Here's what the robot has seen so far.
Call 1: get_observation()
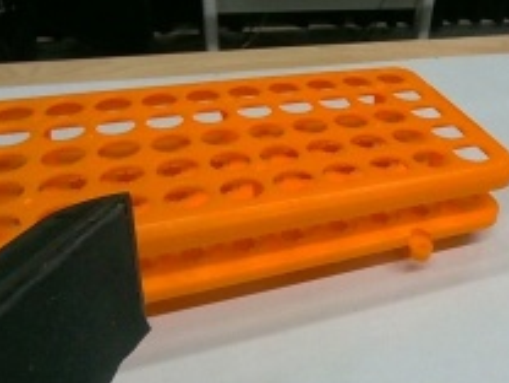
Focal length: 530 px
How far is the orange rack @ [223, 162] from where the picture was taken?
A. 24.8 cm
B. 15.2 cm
A.
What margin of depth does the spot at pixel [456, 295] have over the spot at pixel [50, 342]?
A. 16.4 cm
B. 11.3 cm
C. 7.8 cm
A.
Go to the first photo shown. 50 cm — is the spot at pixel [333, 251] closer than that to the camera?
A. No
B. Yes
B.
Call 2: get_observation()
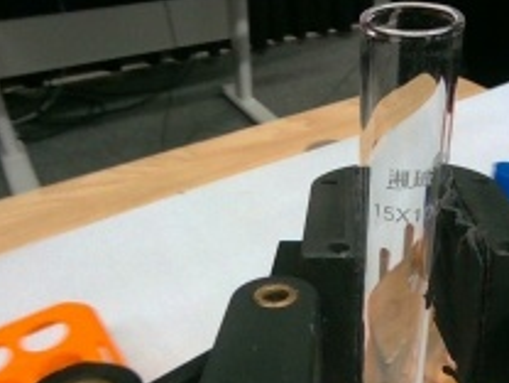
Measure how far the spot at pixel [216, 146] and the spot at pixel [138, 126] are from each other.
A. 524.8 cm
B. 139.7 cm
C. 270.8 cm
B.
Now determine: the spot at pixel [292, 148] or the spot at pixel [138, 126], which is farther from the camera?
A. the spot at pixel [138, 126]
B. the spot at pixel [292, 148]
A.
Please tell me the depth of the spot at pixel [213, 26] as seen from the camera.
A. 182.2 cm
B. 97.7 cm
A.
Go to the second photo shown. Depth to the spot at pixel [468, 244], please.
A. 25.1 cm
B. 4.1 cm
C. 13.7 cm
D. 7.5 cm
D.
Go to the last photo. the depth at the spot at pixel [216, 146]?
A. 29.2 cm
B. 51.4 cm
B.
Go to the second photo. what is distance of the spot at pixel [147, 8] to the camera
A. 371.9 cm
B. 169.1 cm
B.
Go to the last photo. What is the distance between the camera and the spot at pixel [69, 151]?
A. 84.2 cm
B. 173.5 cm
B.
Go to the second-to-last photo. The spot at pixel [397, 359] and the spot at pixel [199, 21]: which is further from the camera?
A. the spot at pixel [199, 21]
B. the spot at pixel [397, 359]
A.
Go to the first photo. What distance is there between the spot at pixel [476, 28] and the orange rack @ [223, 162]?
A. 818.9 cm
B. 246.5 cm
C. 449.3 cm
B.
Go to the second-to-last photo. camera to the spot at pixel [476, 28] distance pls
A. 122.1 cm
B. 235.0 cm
B.
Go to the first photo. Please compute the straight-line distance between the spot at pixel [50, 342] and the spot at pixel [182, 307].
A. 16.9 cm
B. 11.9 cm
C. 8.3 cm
A.
